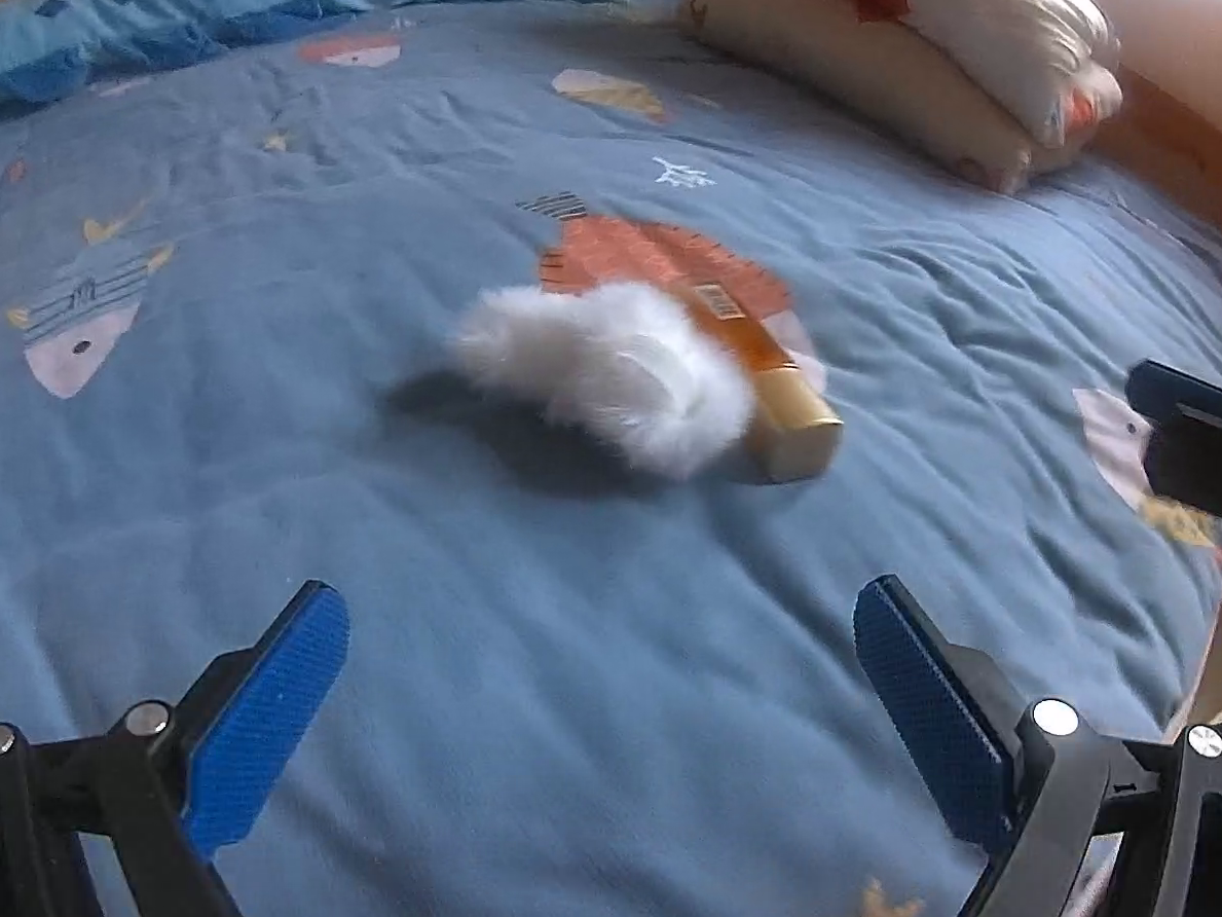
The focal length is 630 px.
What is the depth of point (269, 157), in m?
0.426
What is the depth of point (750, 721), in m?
0.176
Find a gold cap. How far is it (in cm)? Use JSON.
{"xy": [794, 430], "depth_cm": 22.7}
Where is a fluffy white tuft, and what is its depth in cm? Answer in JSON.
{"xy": [618, 360], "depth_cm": 22.3}
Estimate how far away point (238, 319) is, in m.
0.281
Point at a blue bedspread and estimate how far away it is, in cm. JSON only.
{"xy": [600, 796], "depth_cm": 15.5}
